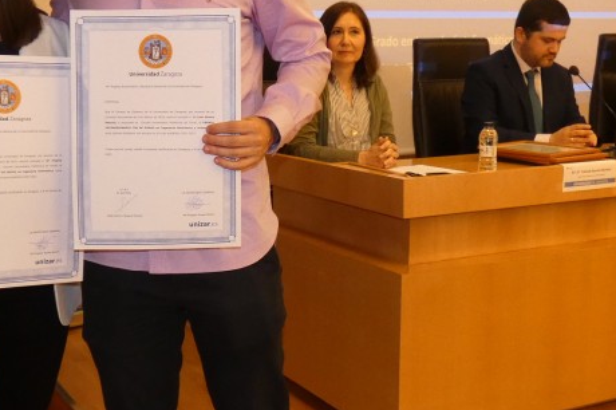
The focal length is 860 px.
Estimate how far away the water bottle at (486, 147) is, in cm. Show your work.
Opposite edges: (488, 123), (487, 171)
Physical size: about 13.6 cm
Size in pixels = sqrt((488 - 487)^2 + (171 - 123)^2) = 48 px
Distance = focal length * physical size / size in pixels = 860 * 13.6 / 48 = 243.7 cm
